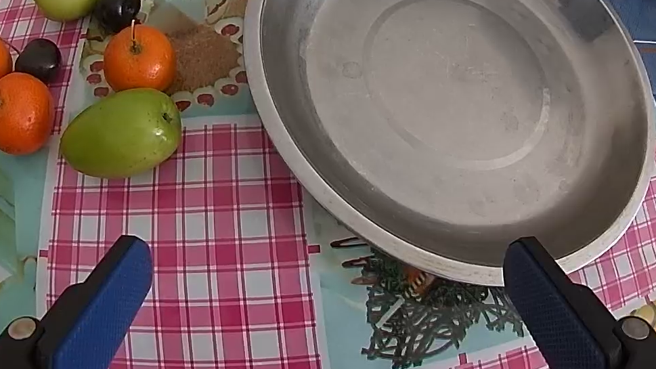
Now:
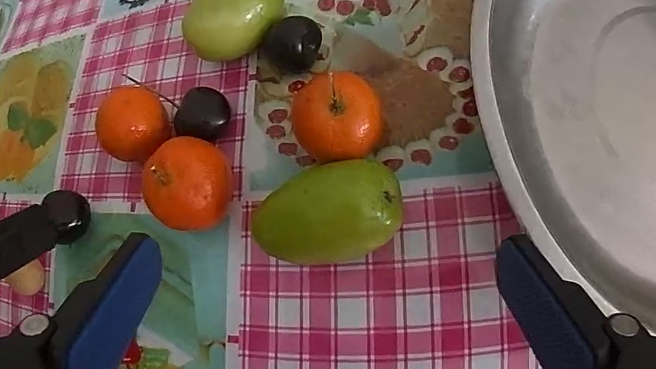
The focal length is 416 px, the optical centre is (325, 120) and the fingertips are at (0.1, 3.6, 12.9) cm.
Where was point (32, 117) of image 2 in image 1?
out of view
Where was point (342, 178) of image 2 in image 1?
[130, 98]
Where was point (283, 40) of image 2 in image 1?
[109, 5]
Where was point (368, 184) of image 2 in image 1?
[150, 104]
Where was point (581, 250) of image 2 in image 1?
[349, 185]
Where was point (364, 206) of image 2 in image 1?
[146, 122]
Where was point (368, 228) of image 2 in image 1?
[150, 143]
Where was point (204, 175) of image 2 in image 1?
[30, 102]
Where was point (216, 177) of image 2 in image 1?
[40, 106]
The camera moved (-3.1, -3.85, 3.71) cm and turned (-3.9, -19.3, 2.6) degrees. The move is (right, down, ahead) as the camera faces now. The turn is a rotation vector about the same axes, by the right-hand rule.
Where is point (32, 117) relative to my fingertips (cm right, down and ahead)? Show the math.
Same point in image 1: out of view, so can't triangulate
Estimated depth ≈ 24.0 cm
Right of the camera ≈ -20.6 cm
Down from the camera ≈ -0.2 cm
Offset = (right, down, depth) − fingertips = (-20.6, -0.2, 24.0) − (0.1, 3.6, 12.9) = (-20.7, -3.8, 11.1) cm
If I closed now, would that point be between the fingertips? no
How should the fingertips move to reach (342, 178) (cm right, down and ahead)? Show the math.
Same point in image 1: (130, 98)
Lens distortion: large, but it mostly cancels out here
Corrected for the turn = (130, 98) rotated by (3.9, 19.3, -2.6) degrees = (281, 78)
Shift in y = 78 − 178 = -100 px
Pixels from centre = 78 − 120 = -42 px
Depth = (focal length × move down − pixels from centre × move ahead) / shift = (416 × (-3.85) − (-42) × 3.71) / (-100) = (-1601.6 − (-155.82)) / (-100) = -1445.78 / (-100) = 14.5 cm
Right of the camera = (x − centre x) × depth / focal length = (342 − 325) × 14.5 / 416 = 0.6 cm
Down from the camera = (y − centre y) × depth / focal length = (178 − 120) × 14.5 / 416 = 2.0 cm
Offset = (right, down, depth) − fingertips = (0.6, 2.0, 14.5) − (0.1, 3.6, 12.9) = (0.5, -1.6, 1.6) cm
If I closed now, would that point be between the fingertips? no
